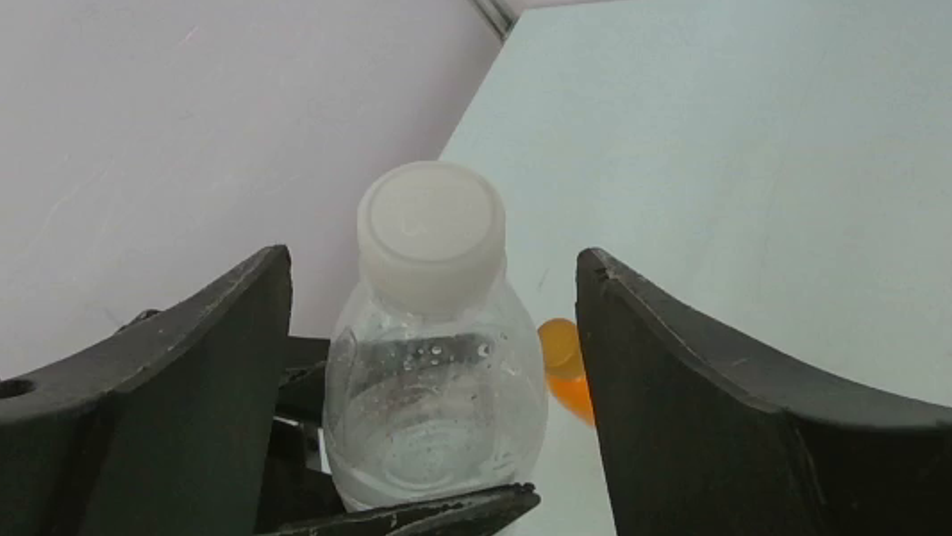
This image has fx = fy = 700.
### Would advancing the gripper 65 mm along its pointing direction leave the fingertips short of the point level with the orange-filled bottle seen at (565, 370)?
yes

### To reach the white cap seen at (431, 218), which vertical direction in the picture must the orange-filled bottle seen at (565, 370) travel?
up

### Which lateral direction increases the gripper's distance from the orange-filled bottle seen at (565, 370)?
left

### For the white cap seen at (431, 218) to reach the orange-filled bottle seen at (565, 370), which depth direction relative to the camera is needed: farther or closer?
farther

